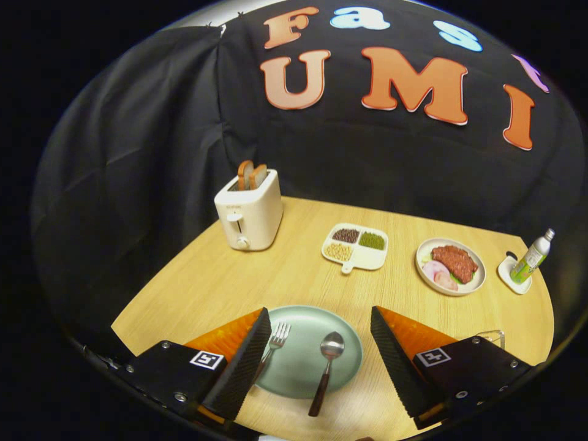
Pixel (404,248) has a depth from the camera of 0.493m.
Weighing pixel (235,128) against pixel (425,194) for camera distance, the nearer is pixel (425,194).
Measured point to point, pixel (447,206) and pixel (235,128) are 1.000m apart.
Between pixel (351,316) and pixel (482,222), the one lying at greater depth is pixel (482,222).
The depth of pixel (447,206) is 0.595m.
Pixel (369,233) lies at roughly 0.552m from the camera.
